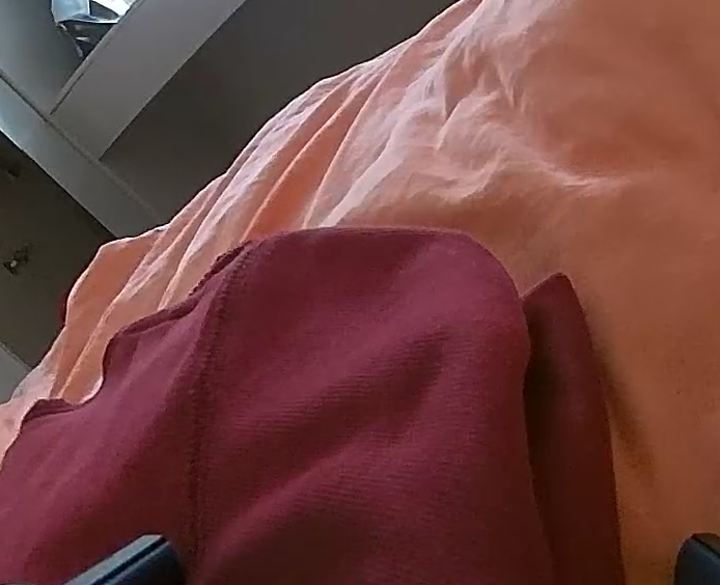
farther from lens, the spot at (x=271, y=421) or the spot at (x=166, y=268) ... The spot at (x=166, y=268)
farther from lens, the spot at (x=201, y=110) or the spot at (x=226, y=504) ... The spot at (x=201, y=110)
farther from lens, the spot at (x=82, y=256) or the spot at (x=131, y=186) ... The spot at (x=82, y=256)
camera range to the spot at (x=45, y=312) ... 2.26 metres
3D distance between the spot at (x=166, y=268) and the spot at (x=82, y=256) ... 1.99 metres
